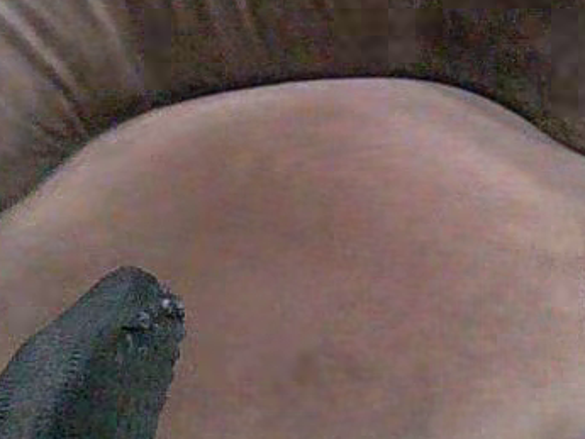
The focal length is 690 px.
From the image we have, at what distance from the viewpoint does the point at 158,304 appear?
9.6 centimetres

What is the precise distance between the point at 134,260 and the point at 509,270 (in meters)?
0.308

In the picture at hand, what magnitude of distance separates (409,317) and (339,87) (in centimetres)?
35.8

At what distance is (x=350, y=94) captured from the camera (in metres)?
0.773

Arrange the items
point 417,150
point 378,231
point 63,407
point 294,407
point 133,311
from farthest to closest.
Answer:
point 417,150
point 378,231
point 294,407
point 133,311
point 63,407

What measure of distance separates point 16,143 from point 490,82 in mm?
493

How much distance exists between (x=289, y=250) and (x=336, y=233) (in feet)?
0.138

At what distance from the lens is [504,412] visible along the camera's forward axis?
0.469 metres

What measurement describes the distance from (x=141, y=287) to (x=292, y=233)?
1.595 feet

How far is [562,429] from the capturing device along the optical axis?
0.472 m

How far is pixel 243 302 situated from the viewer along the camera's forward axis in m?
0.535

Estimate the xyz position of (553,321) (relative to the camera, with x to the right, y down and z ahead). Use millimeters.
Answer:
(195, 76, 504)

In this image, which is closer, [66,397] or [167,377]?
[66,397]

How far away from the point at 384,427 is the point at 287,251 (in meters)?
0.168

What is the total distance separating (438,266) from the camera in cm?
53.8

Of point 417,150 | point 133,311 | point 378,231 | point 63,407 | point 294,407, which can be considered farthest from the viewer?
point 417,150

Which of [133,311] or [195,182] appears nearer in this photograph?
[133,311]

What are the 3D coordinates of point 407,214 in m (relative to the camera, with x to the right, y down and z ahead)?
(0.098, -0.004, 0.585)

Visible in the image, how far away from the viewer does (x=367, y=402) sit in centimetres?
47.6

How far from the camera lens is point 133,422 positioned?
83mm

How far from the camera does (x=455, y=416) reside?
46.8cm

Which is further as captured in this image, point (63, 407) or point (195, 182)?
point (195, 182)

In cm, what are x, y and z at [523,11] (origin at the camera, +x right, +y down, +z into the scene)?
(21.8, -19.6, 64.9)
